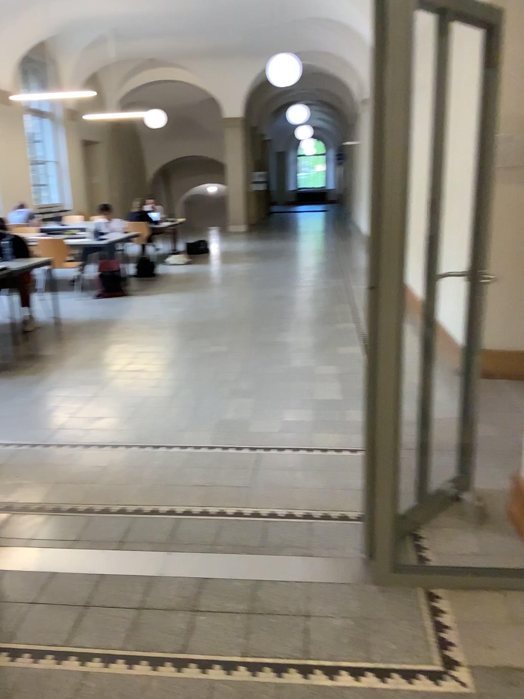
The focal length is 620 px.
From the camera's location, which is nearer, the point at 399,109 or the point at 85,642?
the point at 399,109

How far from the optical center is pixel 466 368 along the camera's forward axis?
213 cm

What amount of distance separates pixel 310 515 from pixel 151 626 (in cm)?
91

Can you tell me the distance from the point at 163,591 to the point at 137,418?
5.92 ft

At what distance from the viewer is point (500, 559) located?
232cm

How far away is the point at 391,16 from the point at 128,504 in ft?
7.50

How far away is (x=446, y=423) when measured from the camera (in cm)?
268

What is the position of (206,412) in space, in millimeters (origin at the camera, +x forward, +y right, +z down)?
(4067, -365, 413)

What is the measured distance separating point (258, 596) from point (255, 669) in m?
0.34

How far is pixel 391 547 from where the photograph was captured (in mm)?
2373

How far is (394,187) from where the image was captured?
1.97 meters

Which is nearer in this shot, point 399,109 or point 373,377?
point 399,109

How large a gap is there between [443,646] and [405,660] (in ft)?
0.48

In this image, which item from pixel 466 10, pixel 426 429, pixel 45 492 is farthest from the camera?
pixel 45 492

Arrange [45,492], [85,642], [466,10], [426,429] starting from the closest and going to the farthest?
1. [466,10]
2. [85,642]
3. [426,429]
4. [45,492]

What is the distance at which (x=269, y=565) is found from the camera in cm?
244

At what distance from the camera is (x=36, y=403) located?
4.30m

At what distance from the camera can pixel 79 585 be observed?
2348 mm

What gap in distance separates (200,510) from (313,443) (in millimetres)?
912

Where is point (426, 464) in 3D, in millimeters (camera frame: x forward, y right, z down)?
(2429, 644, 450)

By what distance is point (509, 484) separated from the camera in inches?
93.5

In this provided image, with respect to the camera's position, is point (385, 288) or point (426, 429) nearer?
point (385, 288)

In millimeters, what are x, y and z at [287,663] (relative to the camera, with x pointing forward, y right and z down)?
(1948, 80, 982)
